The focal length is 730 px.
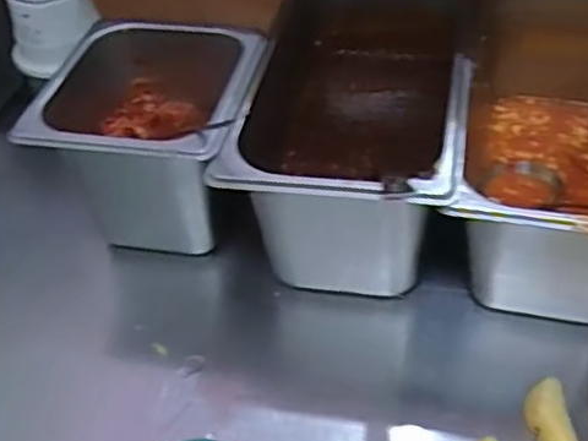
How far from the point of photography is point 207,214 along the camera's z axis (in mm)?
622

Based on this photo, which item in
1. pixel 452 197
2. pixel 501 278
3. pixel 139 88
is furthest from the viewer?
pixel 139 88

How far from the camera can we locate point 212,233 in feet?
2.095

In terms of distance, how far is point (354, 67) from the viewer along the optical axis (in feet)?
2.419

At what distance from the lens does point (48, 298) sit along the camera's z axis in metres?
0.697

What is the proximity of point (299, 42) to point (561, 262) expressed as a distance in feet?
0.978

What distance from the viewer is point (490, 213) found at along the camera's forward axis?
46.8 cm

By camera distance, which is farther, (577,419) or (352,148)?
(352,148)

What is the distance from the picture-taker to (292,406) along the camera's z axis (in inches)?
21.12

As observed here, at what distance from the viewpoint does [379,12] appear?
2.412ft

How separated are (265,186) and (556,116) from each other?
34.1 centimetres

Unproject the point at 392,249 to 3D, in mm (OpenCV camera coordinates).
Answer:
(76, 22, 558)

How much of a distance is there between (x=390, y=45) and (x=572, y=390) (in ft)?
1.229

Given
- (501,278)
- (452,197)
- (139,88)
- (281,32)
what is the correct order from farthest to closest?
1. (139,88)
2. (281,32)
3. (501,278)
4. (452,197)

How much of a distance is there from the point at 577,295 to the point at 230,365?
273 mm

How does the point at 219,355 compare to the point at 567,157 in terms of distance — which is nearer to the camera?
the point at 219,355

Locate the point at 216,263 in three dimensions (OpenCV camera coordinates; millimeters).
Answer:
(-70, 39, 660)

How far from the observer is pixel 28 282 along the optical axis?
68.8cm

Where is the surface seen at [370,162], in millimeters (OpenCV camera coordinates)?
(67, -51, 637)

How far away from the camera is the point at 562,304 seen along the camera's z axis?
0.560 metres

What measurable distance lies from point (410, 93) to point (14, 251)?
0.412m

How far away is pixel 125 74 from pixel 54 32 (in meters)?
0.099

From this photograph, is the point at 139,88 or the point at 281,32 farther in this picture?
the point at 139,88
